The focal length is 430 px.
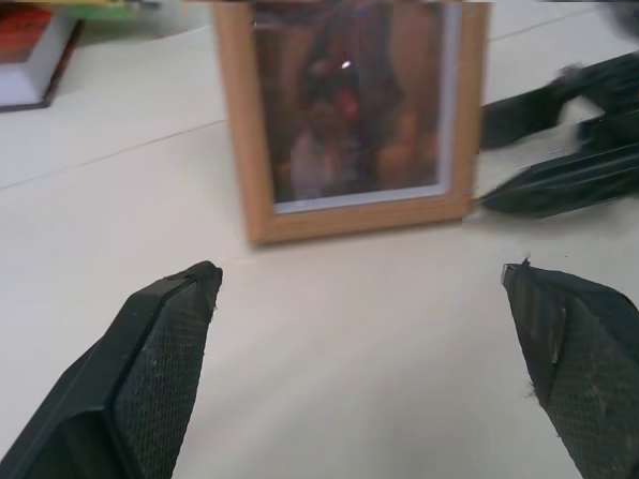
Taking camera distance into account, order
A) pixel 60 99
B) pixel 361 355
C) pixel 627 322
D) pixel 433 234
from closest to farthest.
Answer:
pixel 627 322, pixel 361 355, pixel 433 234, pixel 60 99

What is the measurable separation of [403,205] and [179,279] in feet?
0.493

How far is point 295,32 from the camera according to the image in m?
0.183

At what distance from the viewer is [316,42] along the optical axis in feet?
0.611

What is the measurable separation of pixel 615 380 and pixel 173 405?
72 millimetres

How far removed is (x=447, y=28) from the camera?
19.0cm

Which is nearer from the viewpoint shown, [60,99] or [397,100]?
[397,100]

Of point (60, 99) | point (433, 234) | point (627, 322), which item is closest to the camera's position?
point (627, 322)

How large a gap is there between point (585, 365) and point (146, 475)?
73 mm

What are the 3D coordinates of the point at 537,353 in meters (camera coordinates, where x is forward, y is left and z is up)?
(0.086, -0.045, -0.023)

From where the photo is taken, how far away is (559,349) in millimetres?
77

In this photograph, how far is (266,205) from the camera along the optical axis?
0.207m

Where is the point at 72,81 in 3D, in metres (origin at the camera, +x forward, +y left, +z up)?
(0.350, 0.205, 0.131)

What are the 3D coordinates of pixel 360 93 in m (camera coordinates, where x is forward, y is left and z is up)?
(0.198, -0.019, 0.069)

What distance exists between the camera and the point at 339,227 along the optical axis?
0.708 ft

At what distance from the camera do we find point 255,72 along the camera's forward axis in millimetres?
186

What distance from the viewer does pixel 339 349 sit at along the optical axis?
0.560 feet

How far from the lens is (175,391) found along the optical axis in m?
0.076

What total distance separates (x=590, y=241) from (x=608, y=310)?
172 millimetres

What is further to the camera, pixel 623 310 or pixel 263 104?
pixel 263 104

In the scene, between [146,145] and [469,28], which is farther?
[146,145]

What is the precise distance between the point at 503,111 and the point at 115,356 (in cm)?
26.1

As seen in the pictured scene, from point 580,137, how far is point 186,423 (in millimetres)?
247
